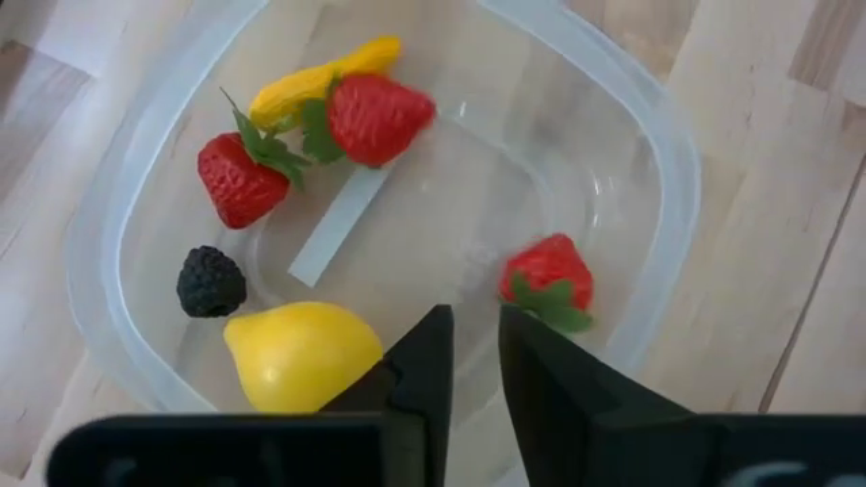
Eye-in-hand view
**Question:** From the camera's viewpoint, should the dark berry be moved left or right to close the sideways gap to the red toy strawberry seen at (545,284)?
**Answer:** right

**Question:** If a laser pointer held at the red toy strawberry seen at (545,284) put its dot on the dark berry, in which direction across the image was it shining, right or left?
**Answer:** left

